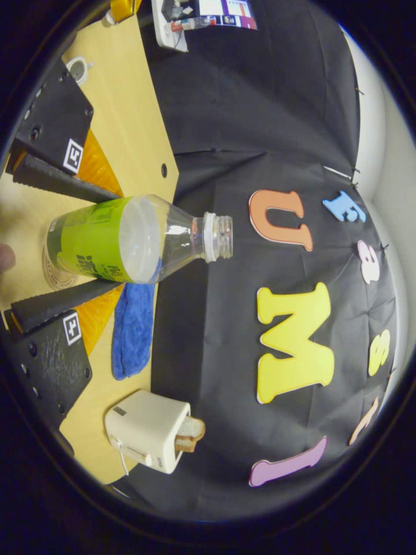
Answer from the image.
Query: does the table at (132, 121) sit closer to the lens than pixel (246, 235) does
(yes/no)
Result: yes
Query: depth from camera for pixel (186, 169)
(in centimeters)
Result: 87.3 centimetres
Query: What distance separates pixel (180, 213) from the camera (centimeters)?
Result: 10.9 centimetres
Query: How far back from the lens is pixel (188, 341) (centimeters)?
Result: 53.2 centimetres
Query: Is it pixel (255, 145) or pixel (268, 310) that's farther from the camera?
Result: pixel (255, 145)
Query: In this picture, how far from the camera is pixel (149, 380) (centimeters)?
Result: 50.9 centimetres
